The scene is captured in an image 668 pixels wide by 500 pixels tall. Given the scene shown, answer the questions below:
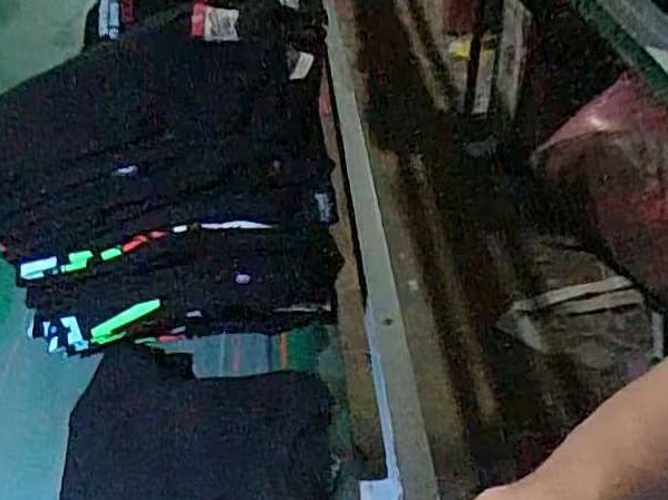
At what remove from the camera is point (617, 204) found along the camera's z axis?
1967 mm

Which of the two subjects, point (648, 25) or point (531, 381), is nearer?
point (648, 25)

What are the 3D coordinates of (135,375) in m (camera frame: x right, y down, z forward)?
(-0.186, 0.118, 0.662)

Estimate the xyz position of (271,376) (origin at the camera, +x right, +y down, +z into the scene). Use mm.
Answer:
(-60, 122, 690)

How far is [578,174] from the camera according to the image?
2058 mm

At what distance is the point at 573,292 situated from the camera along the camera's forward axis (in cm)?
203.6

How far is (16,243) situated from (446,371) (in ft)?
5.057

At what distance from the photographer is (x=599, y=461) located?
14.22 inches

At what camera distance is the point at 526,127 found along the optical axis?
2.245 meters

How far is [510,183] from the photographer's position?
221.5cm

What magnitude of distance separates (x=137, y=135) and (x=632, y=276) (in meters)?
1.687

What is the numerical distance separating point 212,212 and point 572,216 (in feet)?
5.503

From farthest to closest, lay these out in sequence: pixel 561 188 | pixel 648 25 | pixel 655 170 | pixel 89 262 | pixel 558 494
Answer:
pixel 561 188, pixel 655 170, pixel 648 25, pixel 89 262, pixel 558 494

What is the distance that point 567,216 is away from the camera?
2096 millimetres

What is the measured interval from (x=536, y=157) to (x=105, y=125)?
70.51 inches

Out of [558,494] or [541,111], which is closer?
[558,494]

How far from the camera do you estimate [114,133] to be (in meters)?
0.566

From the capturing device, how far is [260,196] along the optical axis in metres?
0.595

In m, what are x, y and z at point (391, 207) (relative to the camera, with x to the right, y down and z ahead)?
(0.162, -0.121, 2.131)

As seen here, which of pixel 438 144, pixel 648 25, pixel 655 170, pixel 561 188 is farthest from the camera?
pixel 438 144

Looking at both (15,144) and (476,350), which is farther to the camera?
(476,350)

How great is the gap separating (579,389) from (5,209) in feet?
5.343

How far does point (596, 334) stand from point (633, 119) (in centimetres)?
55.2
